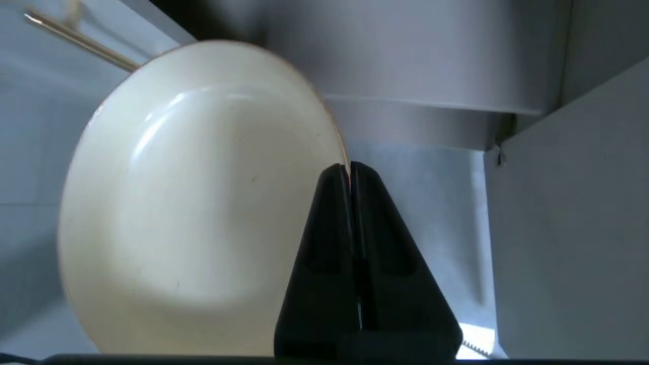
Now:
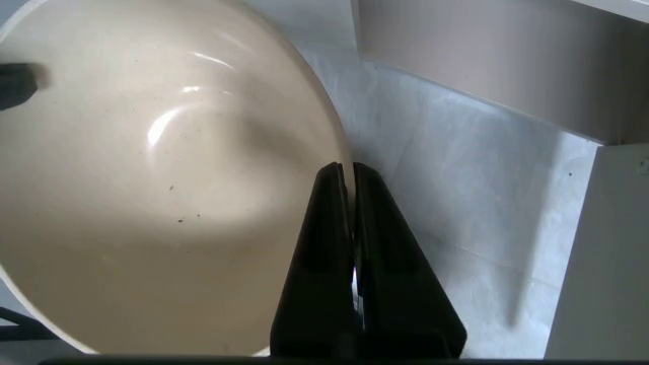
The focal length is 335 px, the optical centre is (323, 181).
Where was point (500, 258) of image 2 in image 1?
[456, 250]
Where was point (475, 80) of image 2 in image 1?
[389, 132]
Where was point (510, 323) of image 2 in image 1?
[480, 300]
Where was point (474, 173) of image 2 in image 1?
[418, 192]
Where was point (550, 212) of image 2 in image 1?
[481, 207]
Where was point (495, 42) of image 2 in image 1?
[394, 105]
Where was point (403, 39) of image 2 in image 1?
[336, 117]
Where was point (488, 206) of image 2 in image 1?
[435, 214]
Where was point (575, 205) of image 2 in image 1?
hidden
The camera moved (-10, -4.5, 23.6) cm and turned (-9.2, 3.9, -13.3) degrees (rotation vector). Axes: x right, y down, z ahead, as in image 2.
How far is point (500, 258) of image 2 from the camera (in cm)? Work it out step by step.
In image 1: (456, 250)
Lens distortion: small
With the camera's turn undone = (456, 250) rotated by (9.2, -3.9, 13.3) degrees = (415, 219)
Parallax in x = 415 − 500 = -85 px
Pixels from centre = 415 − 323 = 92 px
Depth = (focal length × move right − pixels from centre × move ahead) / parallax = (335 × (-10) − 92 × 23.6) / (-85) = (-3350 − 2171.2) / (-85) = -5521.2 / (-85) = 65.0 cm
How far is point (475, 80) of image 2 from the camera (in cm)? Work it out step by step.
In image 1: (389, 132)
Lens distortion: small
With the camera's turn undone = (389, 132) rotated by (9.2, -3.9, 13.3) degrees = (384, 91)
Parallax in x = 384 − 475 = -91 px
Pixels from centre = 384 − 323 = 61 px
Depth = (focal length × move right − pixels from centre × move ahead) / parallax = (335 × (-10) − 61 × 23.6) / (-91) = (-3350 − 1439.6) / (-91) = -4789.6 / (-91) = 52.6 cm
